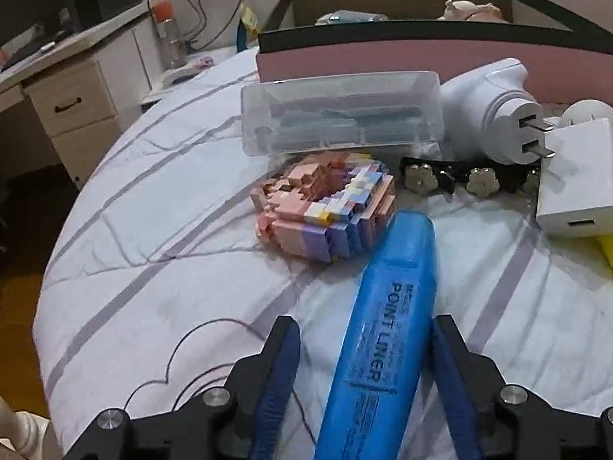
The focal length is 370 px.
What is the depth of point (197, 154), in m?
0.21
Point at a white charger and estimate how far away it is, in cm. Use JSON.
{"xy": [582, 190], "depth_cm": 13.4}
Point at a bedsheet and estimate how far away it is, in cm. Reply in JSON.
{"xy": [176, 266], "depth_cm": 14.5}
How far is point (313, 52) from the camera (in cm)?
21.2
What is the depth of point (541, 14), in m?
0.32
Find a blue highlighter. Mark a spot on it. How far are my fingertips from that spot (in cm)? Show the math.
Where the fingertips would meet: at (359, 326), depth ≈ 13.1 cm
Blue highlighter: at (382, 351), depth ≈ 10.2 cm
Forward = object depth − fingertip depth = 10.2 − 13.1 = -2.9 cm
Right of the fingertips ≈ 0.7 cm
Down from the fingertips ≈ 0.0 cm
Distance = √(forward² + right² + down²) = √((-2.9)² + 0.7² + 0.0²) = 3.0 cm
